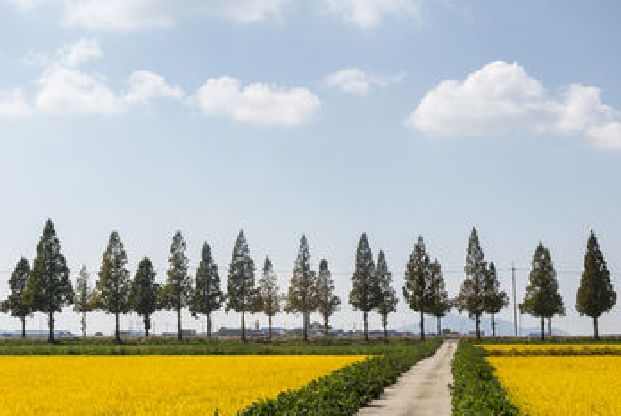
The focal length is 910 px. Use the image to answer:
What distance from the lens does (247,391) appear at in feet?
97.5

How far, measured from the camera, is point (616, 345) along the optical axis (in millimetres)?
80605

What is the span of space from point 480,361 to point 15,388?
22.2 meters

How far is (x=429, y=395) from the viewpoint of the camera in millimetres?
32016

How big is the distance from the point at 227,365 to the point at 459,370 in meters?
17.3

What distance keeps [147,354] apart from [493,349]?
28.5m

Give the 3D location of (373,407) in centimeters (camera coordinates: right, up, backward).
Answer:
(180, -588, -2721)

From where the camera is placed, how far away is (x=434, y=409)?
2659 cm

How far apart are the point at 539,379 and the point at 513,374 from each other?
4.48 meters

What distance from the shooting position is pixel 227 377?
3808 cm

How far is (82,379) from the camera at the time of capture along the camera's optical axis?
3649 cm

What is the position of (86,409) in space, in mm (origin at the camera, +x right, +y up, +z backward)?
(-5692, -5146, -22604)

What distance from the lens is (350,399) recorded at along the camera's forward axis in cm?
2520

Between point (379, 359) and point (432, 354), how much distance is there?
1520 inches

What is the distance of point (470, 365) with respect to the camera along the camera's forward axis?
3831 cm

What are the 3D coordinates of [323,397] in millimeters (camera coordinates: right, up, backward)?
(285, -4624, -22440)

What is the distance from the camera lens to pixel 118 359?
6134 cm
